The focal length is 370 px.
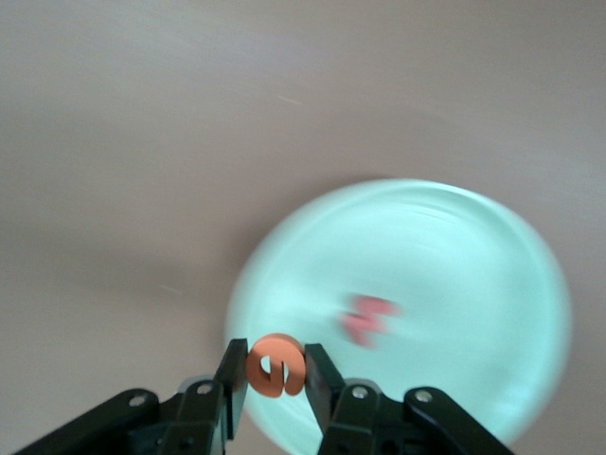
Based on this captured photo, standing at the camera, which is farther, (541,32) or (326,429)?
(541,32)

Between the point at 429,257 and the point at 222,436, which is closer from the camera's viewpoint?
the point at 222,436

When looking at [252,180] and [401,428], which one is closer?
[401,428]

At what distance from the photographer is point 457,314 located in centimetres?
23.7

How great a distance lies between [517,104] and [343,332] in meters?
0.176

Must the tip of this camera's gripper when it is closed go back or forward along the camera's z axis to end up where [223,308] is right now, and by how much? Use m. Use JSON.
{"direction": "forward", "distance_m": 0.077}

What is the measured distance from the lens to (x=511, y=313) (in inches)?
9.17

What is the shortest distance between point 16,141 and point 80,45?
7.0 centimetres

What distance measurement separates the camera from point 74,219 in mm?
227

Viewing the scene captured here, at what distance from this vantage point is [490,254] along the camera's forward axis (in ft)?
0.735

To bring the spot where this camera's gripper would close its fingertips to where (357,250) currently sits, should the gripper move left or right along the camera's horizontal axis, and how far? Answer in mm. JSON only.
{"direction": "right", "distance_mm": 43}

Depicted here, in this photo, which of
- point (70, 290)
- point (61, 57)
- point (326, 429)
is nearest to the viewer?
point (326, 429)

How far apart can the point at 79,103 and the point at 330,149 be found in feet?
0.495

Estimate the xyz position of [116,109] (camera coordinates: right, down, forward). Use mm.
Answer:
(-111, -70, 214)

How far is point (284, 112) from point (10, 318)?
0.733 ft

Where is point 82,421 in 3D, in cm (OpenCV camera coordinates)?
(-6.2, 5.3, 10.1)

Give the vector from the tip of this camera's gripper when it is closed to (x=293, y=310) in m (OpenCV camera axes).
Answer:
(0.003, -0.008, 0.069)

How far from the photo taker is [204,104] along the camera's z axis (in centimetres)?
21.5

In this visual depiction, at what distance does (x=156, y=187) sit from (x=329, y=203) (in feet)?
0.348

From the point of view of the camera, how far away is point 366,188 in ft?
0.670

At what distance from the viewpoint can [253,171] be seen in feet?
0.731

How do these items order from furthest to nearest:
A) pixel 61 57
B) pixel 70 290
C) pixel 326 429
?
pixel 70 290, pixel 61 57, pixel 326 429

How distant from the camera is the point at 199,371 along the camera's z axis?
0.250m

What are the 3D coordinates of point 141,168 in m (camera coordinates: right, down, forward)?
(-0.099, -0.037, 0.221)

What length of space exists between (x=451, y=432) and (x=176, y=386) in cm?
21.0

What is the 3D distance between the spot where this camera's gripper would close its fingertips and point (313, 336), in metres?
0.077

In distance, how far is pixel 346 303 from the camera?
9.21 inches
